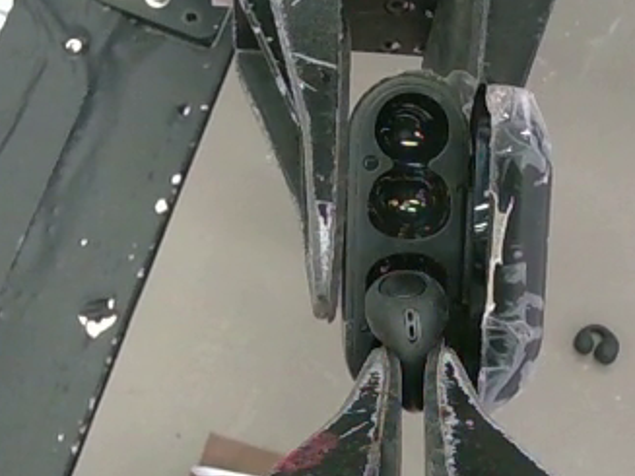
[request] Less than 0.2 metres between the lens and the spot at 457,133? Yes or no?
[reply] yes
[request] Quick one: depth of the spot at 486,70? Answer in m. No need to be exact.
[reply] 0.15 metres
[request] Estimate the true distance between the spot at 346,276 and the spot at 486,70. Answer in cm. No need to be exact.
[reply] 5 centimetres
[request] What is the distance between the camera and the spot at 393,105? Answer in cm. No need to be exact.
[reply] 15 centimetres
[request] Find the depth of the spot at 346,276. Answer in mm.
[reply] 155 millimetres
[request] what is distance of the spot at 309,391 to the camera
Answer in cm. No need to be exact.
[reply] 42 centimetres
